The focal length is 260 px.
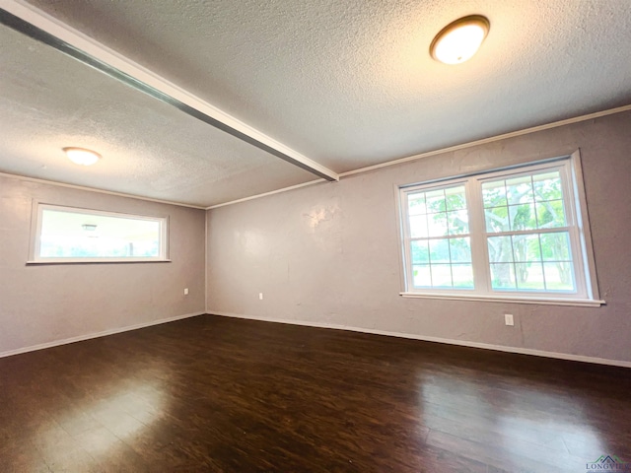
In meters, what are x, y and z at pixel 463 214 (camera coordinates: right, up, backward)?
(1.90, 0.28, -3.28)

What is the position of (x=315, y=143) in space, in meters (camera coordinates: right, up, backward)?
(0.01, 1.10, -3.03)

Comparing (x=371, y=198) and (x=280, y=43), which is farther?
(x=371, y=198)

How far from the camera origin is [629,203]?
2.42 metres

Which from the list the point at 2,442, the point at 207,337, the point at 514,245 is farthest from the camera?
the point at 207,337

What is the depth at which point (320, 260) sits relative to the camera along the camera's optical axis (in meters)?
4.32

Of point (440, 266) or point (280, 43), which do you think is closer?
point (280, 43)

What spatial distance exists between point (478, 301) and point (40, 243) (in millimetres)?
6070

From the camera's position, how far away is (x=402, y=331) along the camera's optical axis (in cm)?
351

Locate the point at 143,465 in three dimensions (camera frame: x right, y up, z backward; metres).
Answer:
(-0.94, -1.25, -1.40)

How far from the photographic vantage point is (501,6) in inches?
55.9

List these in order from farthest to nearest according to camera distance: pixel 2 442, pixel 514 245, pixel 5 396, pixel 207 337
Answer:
pixel 207 337 > pixel 514 245 > pixel 5 396 > pixel 2 442

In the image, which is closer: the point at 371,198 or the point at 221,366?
the point at 221,366

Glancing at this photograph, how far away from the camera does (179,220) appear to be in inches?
218

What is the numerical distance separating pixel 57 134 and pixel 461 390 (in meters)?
4.36

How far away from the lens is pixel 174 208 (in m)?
5.45

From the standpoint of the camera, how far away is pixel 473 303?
3057 millimetres

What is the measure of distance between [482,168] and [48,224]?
6.15 metres

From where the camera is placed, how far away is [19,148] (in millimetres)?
2777

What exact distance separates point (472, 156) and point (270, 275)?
374 cm

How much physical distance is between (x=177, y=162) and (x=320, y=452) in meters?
3.40

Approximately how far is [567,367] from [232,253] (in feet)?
17.3

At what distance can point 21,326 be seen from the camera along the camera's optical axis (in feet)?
11.4
